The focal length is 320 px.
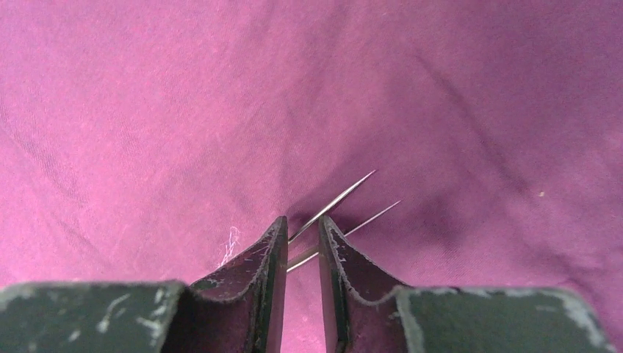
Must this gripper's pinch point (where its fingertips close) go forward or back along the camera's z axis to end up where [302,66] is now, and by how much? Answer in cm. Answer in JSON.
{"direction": "back", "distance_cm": 2.3}

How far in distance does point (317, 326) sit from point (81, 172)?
0.15m

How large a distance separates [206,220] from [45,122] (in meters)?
0.10

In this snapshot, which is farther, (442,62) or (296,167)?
(296,167)

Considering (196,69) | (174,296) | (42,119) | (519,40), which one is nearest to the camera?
(174,296)

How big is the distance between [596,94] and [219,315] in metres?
0.14

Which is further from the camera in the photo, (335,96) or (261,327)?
(335,96)

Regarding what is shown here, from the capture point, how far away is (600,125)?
0.11 meters

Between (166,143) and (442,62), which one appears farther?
(166,143)

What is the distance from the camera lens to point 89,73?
0.476ft

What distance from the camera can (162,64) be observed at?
13.7 cm

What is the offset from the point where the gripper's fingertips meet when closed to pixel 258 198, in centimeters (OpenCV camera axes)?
(-2.2, -1.1, 0.4)

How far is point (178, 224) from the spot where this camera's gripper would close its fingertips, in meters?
0.07

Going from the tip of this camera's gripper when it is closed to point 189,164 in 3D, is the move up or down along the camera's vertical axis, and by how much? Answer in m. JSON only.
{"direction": "up", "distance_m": 0.027}

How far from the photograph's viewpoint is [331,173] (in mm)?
141

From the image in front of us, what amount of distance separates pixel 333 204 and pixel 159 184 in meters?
0.09

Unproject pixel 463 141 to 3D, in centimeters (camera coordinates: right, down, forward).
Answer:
(6.0, -1.5, 12.5)

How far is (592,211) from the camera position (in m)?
0.12

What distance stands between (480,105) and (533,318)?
10.5cm

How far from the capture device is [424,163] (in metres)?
0.13

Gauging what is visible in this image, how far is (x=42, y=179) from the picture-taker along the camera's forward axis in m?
0.17

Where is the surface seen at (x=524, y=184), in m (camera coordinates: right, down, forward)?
(0.085, 0.002, 0.126)

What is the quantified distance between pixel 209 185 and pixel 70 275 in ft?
0.42

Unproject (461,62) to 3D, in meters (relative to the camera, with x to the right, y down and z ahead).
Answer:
(0.054, -0.042, 0.114)

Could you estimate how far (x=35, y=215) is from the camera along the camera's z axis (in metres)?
0.19

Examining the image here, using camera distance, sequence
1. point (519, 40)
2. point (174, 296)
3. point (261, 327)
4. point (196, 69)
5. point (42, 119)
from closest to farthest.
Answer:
point (174, 296)
point (261, 327)
point (519, 40)
point (196, 69)
point (42, 119)

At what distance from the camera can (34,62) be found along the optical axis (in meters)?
0.15
